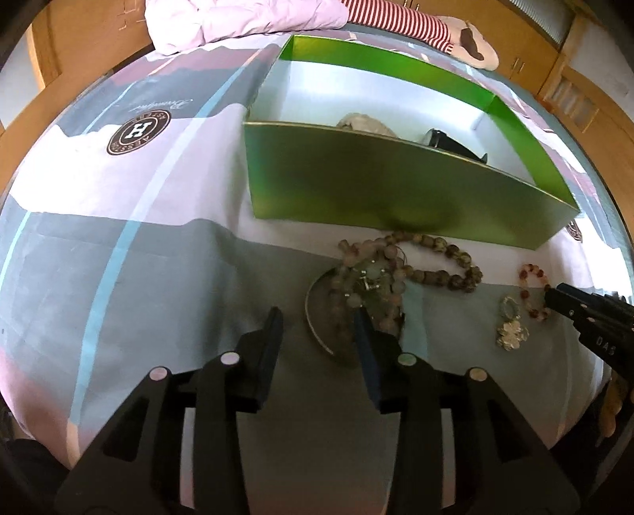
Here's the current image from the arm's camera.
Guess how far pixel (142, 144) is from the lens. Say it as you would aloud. one hundred seventy-nine millimetres
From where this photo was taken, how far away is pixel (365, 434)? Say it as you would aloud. one hundred millimetres
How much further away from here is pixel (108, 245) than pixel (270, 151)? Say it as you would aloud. twenty-four millimetres
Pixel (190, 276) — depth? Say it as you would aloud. one hundred twenty-two millimetres
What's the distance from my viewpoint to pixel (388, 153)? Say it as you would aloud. one hundred three millimetres
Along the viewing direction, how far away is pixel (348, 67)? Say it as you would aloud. two hundred seventeen millimetres
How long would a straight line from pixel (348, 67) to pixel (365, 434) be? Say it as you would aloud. three hundred twenty-eight millimetres
